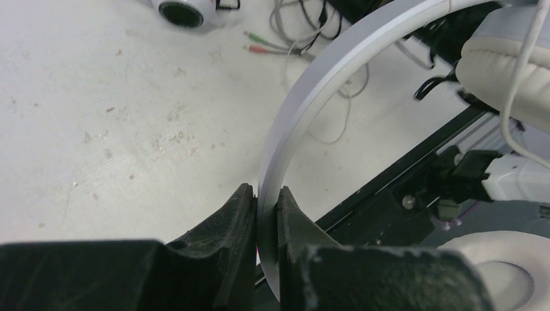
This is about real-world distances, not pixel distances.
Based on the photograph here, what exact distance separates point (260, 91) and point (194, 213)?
0.797ft

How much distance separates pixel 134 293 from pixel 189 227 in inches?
18.80

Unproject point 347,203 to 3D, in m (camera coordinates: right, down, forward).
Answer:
(0.140, 0.094, 0.563)

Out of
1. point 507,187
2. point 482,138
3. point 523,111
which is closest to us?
point 523,111

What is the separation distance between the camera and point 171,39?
1.595 feet

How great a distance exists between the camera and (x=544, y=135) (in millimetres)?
673

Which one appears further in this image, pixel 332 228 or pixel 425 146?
pixel 425 146

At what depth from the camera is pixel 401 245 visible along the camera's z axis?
0.590 meters

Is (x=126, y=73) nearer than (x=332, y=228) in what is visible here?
Yes

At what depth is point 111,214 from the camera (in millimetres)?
447

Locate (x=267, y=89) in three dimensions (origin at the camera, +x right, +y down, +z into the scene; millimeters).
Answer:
(-13, -121, 530)

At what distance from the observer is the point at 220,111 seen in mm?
504

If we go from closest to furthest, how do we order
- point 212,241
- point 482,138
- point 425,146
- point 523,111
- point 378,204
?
point 212,241 → point 523,111 → point 378,204 → point 425,146 → point 482,138

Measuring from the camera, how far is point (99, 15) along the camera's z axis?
0.457 meters

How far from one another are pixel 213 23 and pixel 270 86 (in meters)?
0.147

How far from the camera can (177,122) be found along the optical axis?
1.583ft

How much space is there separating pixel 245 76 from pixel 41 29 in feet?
1.027

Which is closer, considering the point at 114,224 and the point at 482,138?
the point at 114,224

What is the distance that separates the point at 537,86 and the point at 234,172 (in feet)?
1.429

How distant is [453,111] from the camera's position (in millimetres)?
654

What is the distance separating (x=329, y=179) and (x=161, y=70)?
13.87 inches

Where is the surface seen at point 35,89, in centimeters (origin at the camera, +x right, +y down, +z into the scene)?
(-35.4, -9.7, 42.7)

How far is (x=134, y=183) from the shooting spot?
459 millimetres
